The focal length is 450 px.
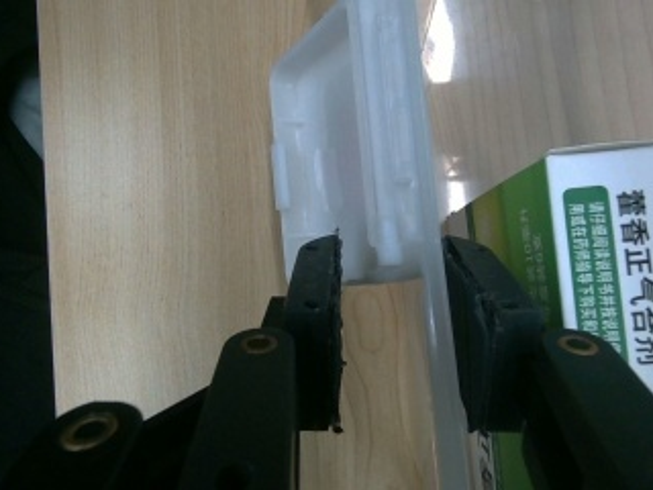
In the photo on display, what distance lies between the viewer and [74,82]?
196 mm

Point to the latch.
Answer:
[280, 178]

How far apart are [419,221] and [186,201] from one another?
0.424ft

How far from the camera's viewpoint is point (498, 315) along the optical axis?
0.225 feet

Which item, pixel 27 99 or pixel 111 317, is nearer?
pixel 111 317

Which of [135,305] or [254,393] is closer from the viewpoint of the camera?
[254,393]

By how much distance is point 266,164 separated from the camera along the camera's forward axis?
0.616ft

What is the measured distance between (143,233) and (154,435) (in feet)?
0.459

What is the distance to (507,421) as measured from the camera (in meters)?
0.074

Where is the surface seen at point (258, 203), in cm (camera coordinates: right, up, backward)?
(-2.8, 1.7, -18.7)

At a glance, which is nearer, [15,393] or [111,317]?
[111,317]

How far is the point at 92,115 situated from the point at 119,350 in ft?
0.327

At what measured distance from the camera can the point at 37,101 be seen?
271mm

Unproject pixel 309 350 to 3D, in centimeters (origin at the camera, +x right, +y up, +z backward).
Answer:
(-0.3, -1.8, -7.5)

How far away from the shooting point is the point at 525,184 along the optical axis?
0.317 feet

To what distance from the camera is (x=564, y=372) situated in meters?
0.060

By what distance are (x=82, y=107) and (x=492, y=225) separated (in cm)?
17.6

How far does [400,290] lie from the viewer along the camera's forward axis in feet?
0.590

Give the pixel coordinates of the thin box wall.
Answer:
[431, 337]
